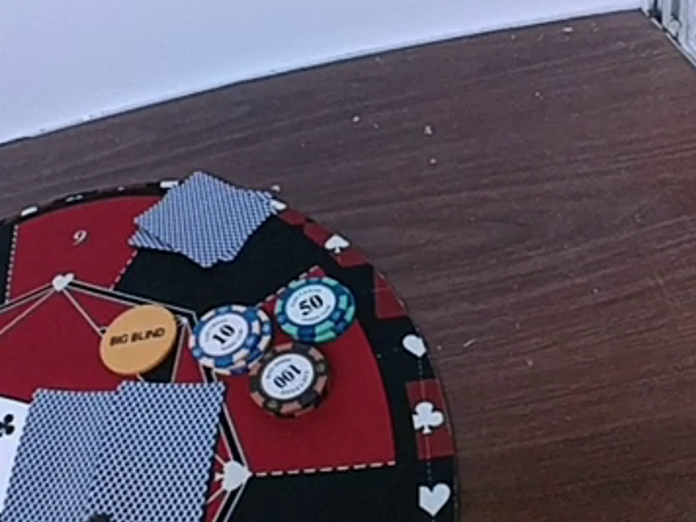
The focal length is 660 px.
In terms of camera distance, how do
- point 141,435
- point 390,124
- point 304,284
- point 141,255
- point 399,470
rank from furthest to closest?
point 390,124 → point 141,255 → point 304,284 → point 141,435 → point 399,470

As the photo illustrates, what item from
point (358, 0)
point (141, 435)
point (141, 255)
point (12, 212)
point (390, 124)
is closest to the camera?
point (141, 435)

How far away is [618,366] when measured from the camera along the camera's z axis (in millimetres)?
294

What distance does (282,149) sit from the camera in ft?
1.56

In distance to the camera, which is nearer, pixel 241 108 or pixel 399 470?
pixel 399 470

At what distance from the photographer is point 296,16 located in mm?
554

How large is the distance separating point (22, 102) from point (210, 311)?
38.0cm

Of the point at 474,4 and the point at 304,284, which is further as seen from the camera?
the point at 474,4

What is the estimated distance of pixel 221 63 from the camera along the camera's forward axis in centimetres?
57.3

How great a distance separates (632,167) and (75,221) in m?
0.39

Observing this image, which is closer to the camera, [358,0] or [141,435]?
[141,435]

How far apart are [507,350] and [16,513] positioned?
0.26 meters

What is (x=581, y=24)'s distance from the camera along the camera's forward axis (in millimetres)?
522

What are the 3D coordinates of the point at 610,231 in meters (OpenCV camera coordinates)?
(0.148, -0.015, 0.354)

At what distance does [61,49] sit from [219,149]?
8.51 inches

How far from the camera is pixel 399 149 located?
0.45m

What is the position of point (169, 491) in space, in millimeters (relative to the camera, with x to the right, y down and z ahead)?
(-85, 110, 296)

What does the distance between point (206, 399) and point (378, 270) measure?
0.12 meters

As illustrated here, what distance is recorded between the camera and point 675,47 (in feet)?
1.54

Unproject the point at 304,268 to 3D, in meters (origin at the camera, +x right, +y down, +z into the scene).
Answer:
(-0.025, 0.005, 0.382)

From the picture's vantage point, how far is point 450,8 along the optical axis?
0.55m

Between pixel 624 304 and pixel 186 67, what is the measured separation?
0.44m

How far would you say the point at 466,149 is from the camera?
0.43 metres
